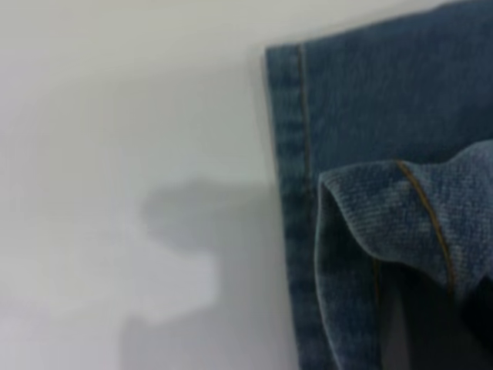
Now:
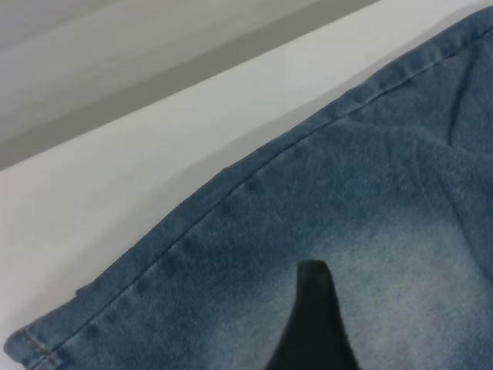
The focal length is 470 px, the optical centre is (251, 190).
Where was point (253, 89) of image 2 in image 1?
out of view
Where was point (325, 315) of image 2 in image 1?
on the gripper
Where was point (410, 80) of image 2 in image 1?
out of view
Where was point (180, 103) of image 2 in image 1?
out of view
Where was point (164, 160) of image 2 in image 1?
out of view
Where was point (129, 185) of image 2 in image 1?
out of view
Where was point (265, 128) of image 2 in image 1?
out of view
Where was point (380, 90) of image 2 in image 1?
out of view
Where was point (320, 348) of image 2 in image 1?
on the gripper
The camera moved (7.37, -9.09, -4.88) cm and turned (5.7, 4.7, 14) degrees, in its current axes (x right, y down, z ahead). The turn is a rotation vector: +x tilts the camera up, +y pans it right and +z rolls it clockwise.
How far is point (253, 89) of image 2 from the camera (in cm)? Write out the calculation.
In image 1: out of view, so can't triangulate
Depth ≈ 33.2 cm
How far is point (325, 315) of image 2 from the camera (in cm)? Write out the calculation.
In image 1: it moves with the camera, so can't triangulate
Depth ≈ 9.7 cm
